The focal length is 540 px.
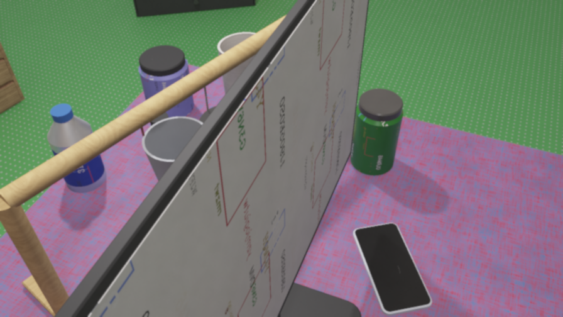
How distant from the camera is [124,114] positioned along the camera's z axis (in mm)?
648

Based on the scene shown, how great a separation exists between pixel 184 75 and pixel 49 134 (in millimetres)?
254

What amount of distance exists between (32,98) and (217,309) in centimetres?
200.4

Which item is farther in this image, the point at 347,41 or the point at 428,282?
the point at 428,282

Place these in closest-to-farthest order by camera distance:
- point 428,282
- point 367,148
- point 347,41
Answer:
point 347,41 → point 428,282 → point 367,148

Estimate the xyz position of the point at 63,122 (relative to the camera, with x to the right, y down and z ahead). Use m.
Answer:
(-0.325, -0.054, 0.797)

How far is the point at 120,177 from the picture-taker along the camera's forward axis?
904 millimetres

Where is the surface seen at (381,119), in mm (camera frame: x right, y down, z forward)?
(151, -60, 813)

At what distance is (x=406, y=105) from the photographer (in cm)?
207.3

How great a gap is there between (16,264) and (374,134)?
56.7 centimetres

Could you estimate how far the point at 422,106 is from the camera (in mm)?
2067

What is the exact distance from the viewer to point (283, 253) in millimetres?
531

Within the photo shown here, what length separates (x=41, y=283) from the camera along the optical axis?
652 mm

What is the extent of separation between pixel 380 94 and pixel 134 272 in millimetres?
654

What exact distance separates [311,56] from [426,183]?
51.3 cm

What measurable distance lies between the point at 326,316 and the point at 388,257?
0.134 m

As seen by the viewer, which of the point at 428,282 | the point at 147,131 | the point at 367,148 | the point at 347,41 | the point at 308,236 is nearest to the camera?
the point at 347,41

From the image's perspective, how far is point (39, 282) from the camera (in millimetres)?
650

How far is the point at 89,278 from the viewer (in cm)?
22.5

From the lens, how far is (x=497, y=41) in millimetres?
2391

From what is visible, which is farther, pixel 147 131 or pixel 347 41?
pixel 147 131

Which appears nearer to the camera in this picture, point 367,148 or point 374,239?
point 374,239

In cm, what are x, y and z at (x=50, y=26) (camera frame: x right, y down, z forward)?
(-108.1, -61.9, 250.9)
